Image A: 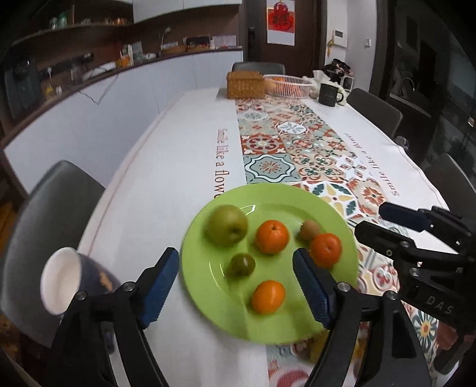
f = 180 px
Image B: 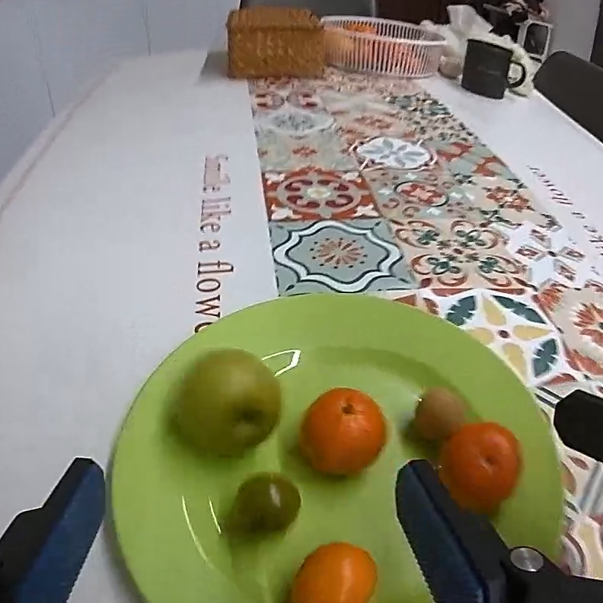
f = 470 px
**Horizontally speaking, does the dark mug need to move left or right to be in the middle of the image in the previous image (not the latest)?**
Left

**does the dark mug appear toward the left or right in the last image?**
Right

